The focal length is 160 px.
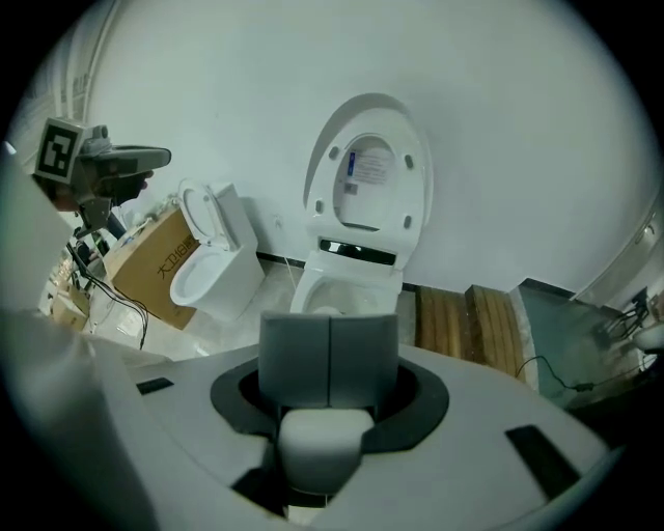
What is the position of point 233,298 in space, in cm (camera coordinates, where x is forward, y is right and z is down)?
(86.3, -60.3, 21.7)

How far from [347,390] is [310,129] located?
28.49 inches

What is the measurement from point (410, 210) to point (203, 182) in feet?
4.013

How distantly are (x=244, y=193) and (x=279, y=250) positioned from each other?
465mm

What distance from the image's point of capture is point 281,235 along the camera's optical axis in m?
1.004

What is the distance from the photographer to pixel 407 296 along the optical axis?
1.037m

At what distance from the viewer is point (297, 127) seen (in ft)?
1.623

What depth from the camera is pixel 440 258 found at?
2.546ft

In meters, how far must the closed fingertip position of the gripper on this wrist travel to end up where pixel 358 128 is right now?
0.543

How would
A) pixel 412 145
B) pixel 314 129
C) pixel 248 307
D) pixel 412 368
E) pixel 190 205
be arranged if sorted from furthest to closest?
pixel 248 307 → pixel 190 205 → pixel 314 129 → pixel 412 145 → pixel 412 368

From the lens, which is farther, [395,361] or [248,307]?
[248,307]

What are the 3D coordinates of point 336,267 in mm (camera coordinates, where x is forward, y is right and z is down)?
(649, 19, 17)

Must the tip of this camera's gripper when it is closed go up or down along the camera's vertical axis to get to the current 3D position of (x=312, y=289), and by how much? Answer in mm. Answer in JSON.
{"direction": "down", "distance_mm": 61}

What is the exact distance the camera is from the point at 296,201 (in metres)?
0.774

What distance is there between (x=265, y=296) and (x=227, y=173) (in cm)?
83.1

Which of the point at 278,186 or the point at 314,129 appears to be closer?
the point at 314,129

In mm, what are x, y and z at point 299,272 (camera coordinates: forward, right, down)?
(1192, -253, 72)

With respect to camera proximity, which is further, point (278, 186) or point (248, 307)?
point (248, 307)

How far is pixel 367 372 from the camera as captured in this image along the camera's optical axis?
0.066 metres

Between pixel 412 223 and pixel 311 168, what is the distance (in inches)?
14.56

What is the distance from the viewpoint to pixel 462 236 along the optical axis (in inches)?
25.10

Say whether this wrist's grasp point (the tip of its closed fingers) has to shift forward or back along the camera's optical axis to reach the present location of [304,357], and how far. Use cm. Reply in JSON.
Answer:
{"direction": "back", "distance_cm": 4.1}

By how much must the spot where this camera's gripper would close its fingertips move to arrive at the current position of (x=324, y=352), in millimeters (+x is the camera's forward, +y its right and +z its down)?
(-40, 3, -12)

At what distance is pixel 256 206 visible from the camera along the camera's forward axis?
869mm

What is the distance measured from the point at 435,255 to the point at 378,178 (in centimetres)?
55.4

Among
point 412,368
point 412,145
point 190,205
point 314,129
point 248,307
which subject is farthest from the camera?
point 248,307

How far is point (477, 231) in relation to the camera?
1.919 feet
